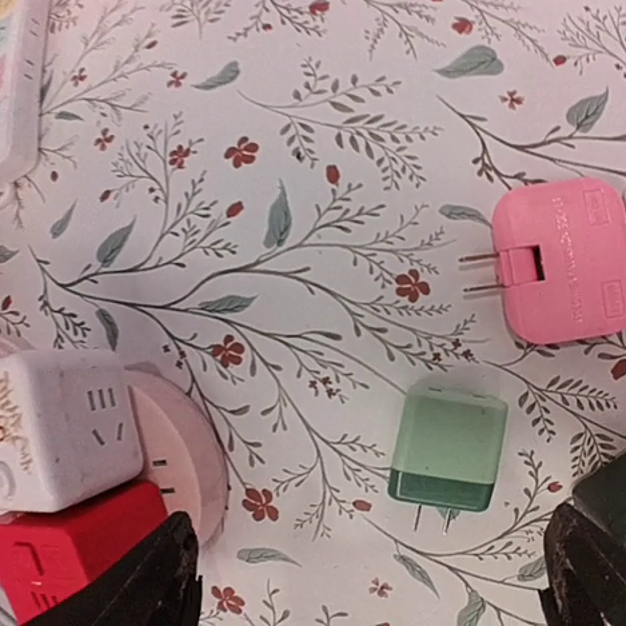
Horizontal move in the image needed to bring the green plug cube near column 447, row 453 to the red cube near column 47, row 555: left.
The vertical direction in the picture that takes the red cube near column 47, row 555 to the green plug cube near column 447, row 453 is up.
